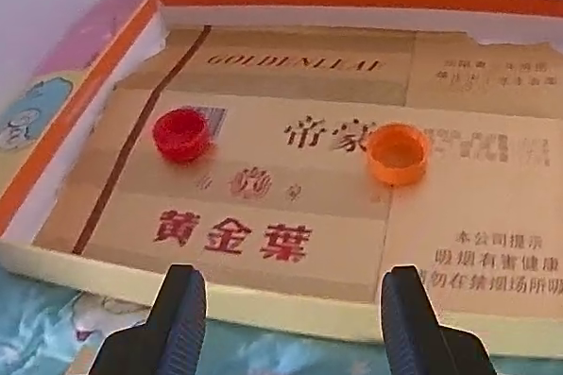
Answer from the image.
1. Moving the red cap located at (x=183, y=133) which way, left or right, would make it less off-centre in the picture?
Right
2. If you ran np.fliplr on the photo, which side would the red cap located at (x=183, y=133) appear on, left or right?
Right
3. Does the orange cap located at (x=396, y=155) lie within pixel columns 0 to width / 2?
No
